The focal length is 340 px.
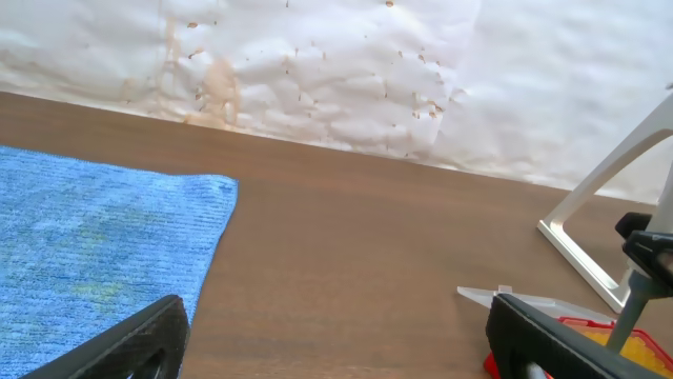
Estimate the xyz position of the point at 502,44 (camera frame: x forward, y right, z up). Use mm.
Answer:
(564, 288, 244)

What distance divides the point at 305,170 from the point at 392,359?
320mm

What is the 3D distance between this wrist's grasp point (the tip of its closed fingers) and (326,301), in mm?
234

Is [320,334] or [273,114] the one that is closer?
[320,334]

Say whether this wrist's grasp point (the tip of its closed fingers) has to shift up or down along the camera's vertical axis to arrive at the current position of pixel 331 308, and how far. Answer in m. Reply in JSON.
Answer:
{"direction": "down", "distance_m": 0.073}

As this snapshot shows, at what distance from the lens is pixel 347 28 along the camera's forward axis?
1.772ft

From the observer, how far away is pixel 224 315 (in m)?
0.285

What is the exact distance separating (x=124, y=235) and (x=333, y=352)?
0.230m

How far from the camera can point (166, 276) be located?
302 mm

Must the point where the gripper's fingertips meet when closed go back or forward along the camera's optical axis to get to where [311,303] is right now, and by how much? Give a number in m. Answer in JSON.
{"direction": "forward", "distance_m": 0.218}

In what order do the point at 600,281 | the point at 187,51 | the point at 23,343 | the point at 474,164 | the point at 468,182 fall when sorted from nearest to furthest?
the point at 23,343 < the point at 600,281 < the point at 187,51 < the point at 468,182 < the point at 474,164

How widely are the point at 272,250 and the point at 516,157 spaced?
539mm

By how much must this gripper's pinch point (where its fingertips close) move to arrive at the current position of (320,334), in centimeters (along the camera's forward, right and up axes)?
(19.2, -0.8, -8.6)

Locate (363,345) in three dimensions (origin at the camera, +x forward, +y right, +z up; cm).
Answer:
(28.8, 2.9, -13.1)

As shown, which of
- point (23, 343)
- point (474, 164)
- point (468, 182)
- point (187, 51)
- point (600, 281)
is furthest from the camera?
point (474, 164)

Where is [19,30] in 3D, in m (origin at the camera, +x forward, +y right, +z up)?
(0.514, -0.470, 0.244)

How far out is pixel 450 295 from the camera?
36.3 centimetres

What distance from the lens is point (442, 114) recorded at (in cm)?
61.4

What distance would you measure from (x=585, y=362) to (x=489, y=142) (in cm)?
65.2

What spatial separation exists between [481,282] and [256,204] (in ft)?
0.931

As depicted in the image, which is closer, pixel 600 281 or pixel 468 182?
pixel 600 281

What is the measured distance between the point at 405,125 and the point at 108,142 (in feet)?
1.564

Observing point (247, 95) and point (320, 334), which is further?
point (247, 95)

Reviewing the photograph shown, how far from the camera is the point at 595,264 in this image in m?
0.445

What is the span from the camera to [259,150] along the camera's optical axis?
56.6 centimetres

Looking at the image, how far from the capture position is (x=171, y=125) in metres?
0.574

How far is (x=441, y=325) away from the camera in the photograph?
324 mm
